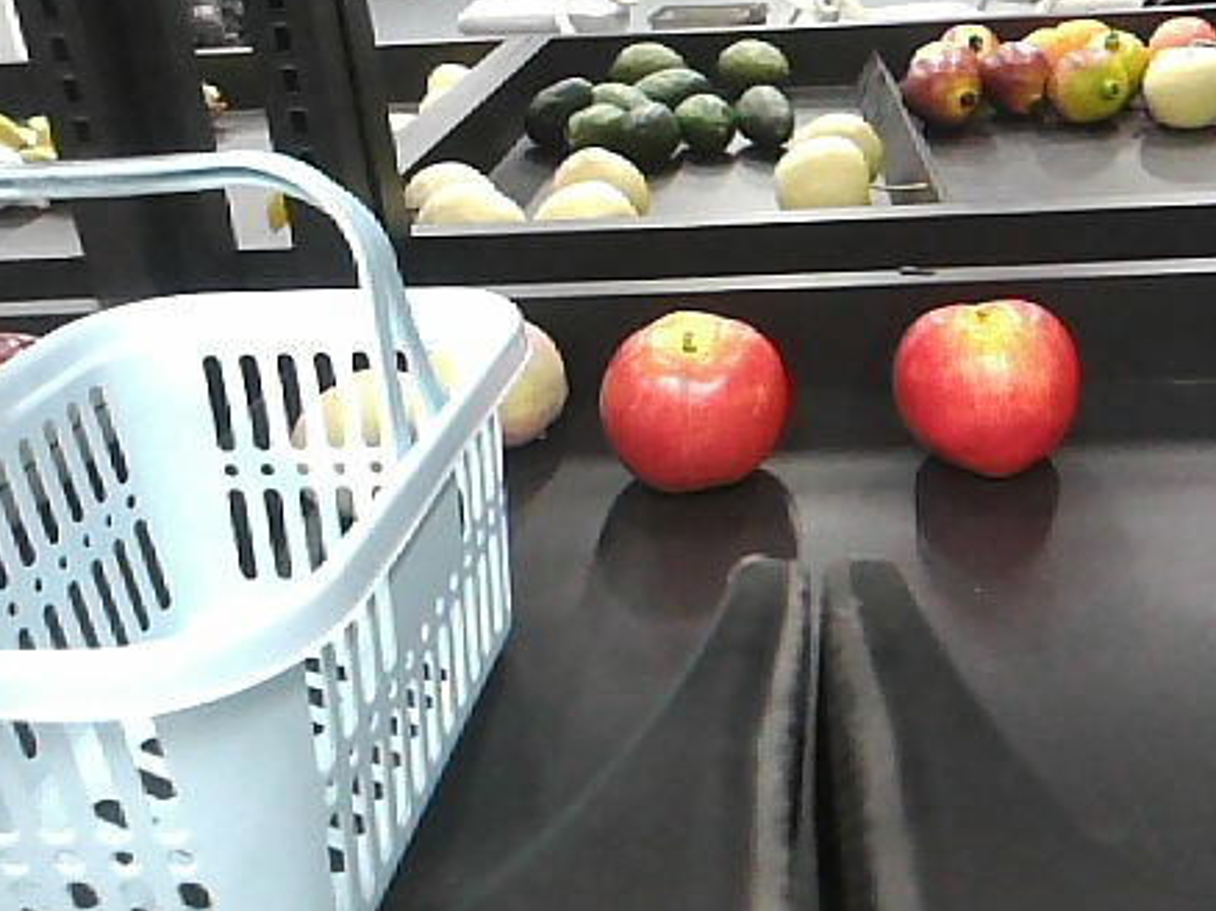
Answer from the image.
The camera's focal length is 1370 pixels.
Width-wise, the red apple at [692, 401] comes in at 9.8 centimetres.
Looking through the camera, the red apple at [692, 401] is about 68.0 centimetres away.
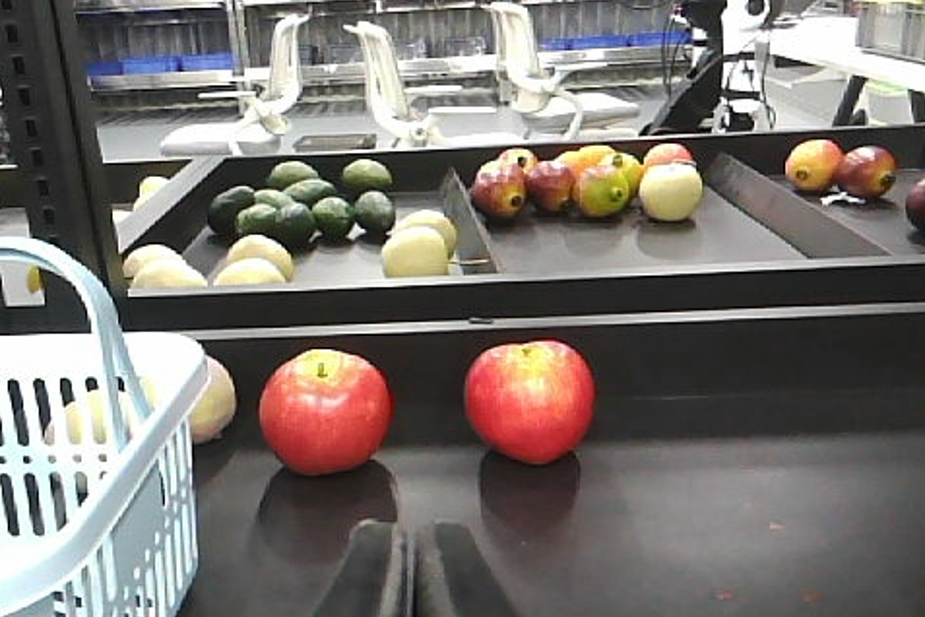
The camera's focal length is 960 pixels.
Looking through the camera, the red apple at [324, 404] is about 68.2 centimetres away.
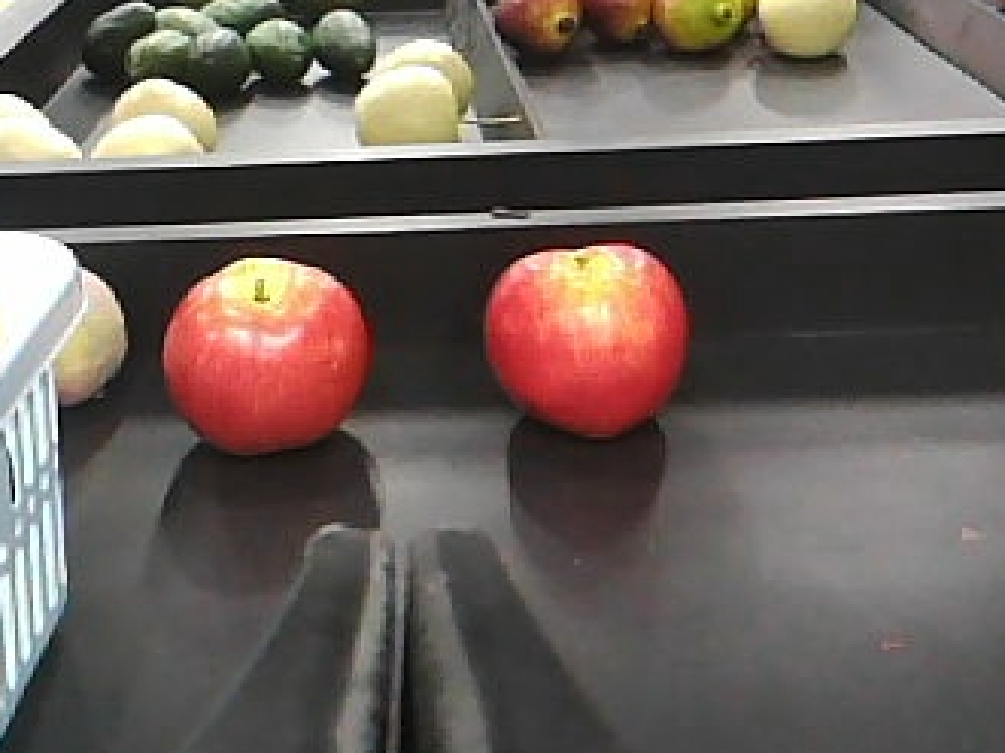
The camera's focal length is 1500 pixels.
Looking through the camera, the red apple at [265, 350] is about 68.1 centimetres away.
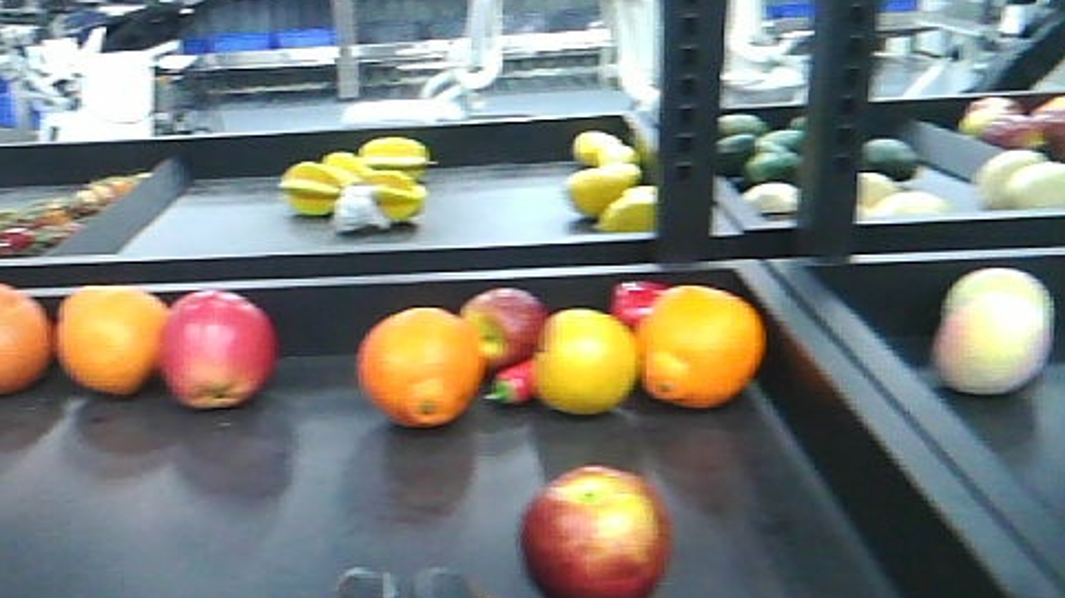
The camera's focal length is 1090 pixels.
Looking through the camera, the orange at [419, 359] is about 81.6 centimetres away.
